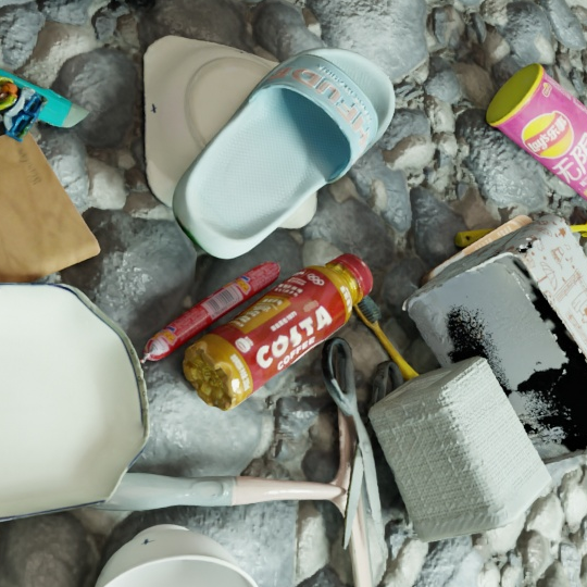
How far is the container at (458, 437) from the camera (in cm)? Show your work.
Edge pixels: (430, 371), (495, 529)
Real size ≈ 13.4 cm
Apparent size = √((495 − 430)² + (529 − 371)²) = 171 px
Focal length ≈ 1000 px
Distance from the camera = focal length × real size / apparent size = 1000 × 13.4 / 171 = 78.4 cm
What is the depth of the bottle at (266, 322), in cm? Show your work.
Edge pixels: (195, 390), (365, 264)
Real size ≈ 16.6 cm
Apparent size = √((365 − 195)² + (390 − 264)²) = 212 px
Distance from the camera = focal length × real size / apparent size = 1000 × 16.6 / 212 = 78.3 cm
